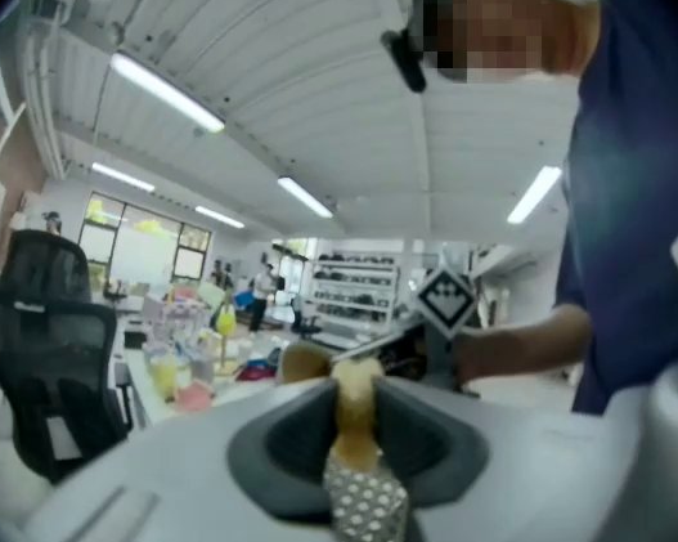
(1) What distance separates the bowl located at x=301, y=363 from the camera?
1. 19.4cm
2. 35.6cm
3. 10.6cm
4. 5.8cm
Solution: 1.
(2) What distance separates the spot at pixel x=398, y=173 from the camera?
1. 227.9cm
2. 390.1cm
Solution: 1.
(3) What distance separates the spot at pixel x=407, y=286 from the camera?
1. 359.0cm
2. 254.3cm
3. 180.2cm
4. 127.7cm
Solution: 1.
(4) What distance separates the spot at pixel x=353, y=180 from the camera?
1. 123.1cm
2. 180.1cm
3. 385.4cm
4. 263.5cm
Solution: 4.
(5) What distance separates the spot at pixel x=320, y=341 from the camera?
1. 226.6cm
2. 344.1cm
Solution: 2.
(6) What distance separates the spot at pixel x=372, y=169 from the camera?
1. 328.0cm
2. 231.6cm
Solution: 2.
